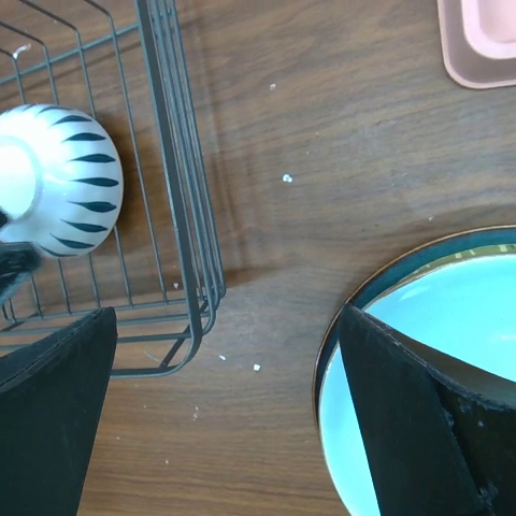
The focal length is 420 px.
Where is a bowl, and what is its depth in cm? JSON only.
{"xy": [45, 163], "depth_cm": 26.4}
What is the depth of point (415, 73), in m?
0.249
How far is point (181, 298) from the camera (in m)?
0.326
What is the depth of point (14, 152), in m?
0.270
